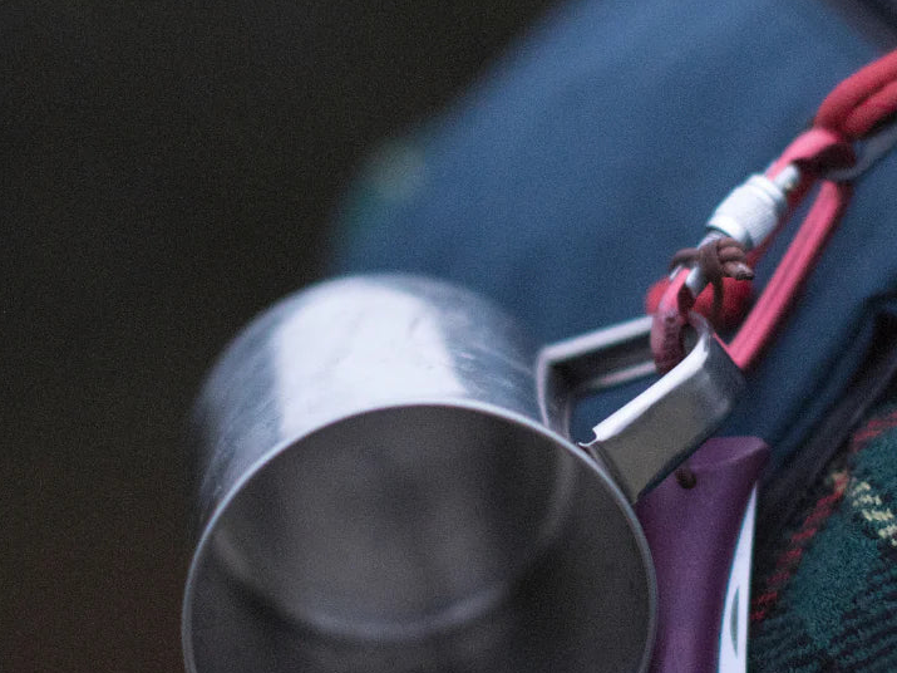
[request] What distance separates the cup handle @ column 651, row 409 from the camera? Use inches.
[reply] The camera is 14.8 inches from the cup handle @ column 651, row 409.
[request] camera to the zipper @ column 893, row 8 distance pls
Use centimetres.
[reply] The zipper @ column 893, row 8 sits about 48.4 centimetres away.
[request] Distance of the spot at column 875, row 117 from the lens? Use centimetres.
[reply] Looks like 43.2 centimetres.
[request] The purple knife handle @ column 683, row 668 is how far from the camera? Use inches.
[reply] It's roughly 15.5 inches from the lens.
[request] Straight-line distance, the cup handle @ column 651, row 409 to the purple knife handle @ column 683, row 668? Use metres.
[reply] They're about 0.051 metres apart.
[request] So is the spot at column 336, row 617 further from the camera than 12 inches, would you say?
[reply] yes
